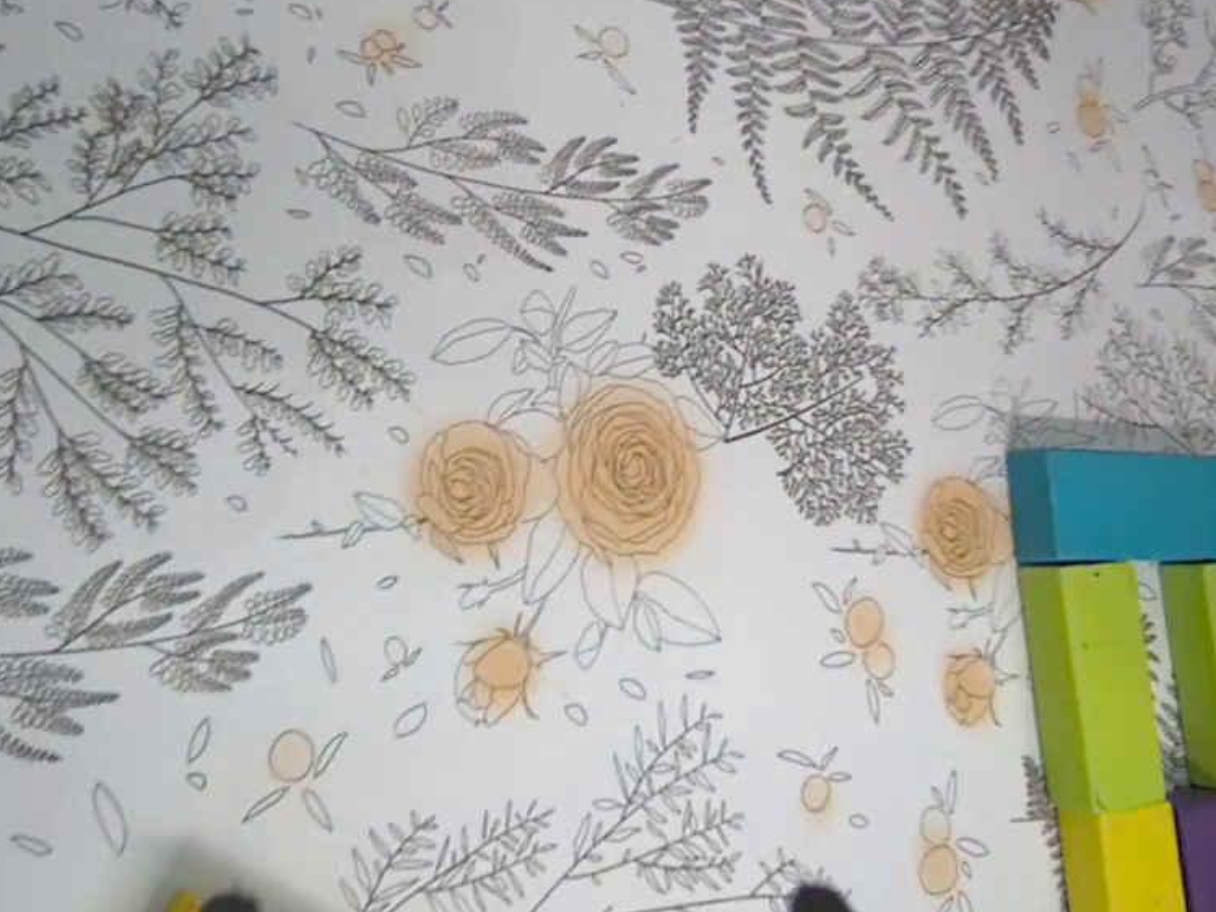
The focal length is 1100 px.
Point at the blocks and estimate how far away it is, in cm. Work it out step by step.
Position in the image: (1088, 706)
Opposite edges: (1036, 710), (1152, 694)
Span in pixels = √((1152 − 1036)² + (710 − 694)²) = 117 px
True span ≈ 3.3 cm
Distance from the camera = focal length × true span / span in pixels = 1100 × 3.3 / 117 = 31.0 cm
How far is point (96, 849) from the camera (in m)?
0.204
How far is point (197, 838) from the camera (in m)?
0.211
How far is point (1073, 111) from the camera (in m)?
0.357
